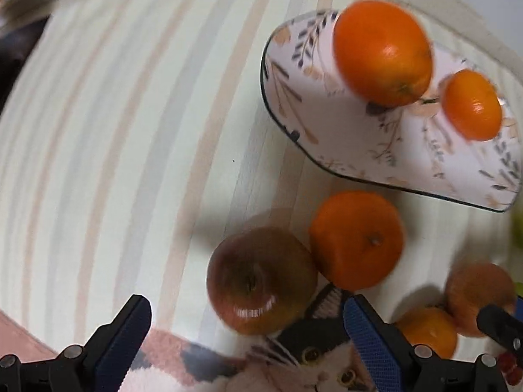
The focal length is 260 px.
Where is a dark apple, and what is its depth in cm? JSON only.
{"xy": [261, 275], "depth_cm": 12.6}
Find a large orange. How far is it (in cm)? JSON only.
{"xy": [430, 327], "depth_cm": 13.5}
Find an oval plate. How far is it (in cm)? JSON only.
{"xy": [409, 148], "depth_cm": 17.1}
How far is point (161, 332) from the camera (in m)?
0.183
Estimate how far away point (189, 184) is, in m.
0.188
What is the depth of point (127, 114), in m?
0.194
